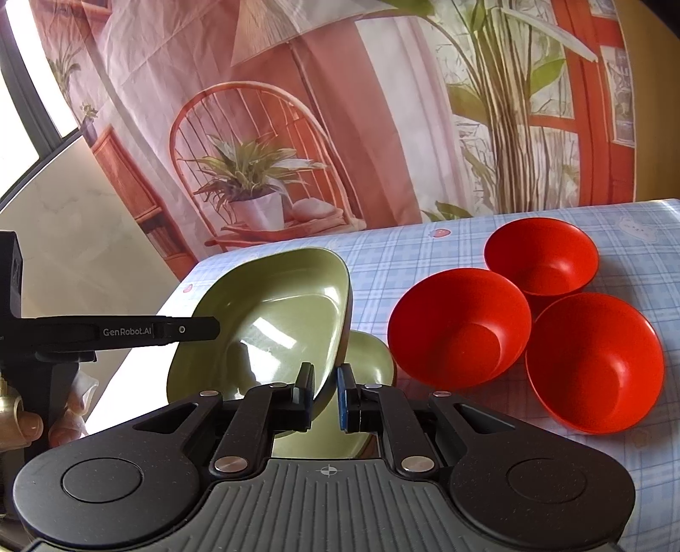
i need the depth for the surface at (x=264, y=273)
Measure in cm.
22.9
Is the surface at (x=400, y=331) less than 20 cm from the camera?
No.
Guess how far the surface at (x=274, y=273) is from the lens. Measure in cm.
22.7
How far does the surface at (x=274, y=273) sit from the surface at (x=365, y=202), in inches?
15.7
